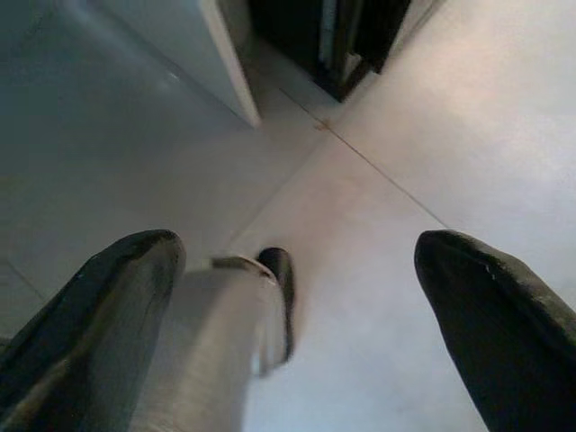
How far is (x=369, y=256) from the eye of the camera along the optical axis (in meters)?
0.599

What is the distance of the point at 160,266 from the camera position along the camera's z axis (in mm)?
87

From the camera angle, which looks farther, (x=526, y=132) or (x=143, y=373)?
(x=526, y=132)

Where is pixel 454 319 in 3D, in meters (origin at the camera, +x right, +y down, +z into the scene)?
(0.039, 0.025, 0.085)

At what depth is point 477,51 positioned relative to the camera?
62.9cm

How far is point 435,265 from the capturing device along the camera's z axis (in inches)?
3.66

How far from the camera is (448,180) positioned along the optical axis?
2.020 feet

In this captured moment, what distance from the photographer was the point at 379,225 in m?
0.605

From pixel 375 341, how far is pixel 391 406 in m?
0.105

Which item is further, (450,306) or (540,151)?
(540,151)

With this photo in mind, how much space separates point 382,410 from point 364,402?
3.2 cm

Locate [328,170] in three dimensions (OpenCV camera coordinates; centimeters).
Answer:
(7.1, -7.5, 63.4)

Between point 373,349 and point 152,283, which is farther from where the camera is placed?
point 373,349

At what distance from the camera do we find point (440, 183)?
2.021 ft

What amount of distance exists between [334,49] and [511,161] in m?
0.356

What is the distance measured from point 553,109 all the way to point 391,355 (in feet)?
1.604

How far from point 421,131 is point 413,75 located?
0.341 feet

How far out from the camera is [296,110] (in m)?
0.647

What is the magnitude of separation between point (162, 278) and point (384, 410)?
1.988ft

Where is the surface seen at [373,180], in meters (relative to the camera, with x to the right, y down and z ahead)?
(0.148, -0.057, 0.620)

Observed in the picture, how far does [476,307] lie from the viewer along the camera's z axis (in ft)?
0.247
